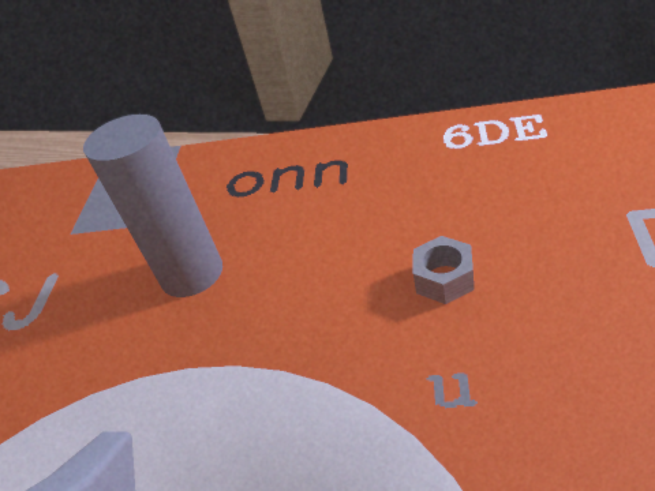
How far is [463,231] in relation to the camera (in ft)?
0.755

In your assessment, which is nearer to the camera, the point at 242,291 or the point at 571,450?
the point at 571,450

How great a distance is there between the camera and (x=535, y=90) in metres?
1.462

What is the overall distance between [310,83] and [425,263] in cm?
145.9

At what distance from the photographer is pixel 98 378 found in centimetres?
21.6

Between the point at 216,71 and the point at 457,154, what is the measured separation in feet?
5.506

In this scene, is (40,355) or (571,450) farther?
(40,355)

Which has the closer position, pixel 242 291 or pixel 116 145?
pixel 116 145

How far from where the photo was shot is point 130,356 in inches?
8.66

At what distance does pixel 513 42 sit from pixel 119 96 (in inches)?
42.87

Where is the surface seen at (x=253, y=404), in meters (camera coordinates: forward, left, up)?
(0.181, 0.021, -0.044)

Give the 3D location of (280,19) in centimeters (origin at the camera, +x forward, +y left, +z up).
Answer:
(142.6, 10.3, 49.9)

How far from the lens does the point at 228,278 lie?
0.237 m

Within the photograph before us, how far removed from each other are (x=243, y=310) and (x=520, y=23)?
5.541 ft

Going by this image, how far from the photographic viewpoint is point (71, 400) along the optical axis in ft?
0.695

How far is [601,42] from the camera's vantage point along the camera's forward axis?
5.096 feet

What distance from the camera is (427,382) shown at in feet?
0.618
